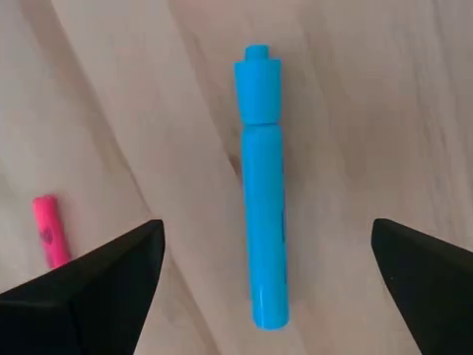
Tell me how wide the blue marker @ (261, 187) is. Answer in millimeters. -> 17 mm
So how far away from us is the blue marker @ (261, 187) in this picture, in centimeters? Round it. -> 13 cm
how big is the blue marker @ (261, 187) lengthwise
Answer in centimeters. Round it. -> 12 cm
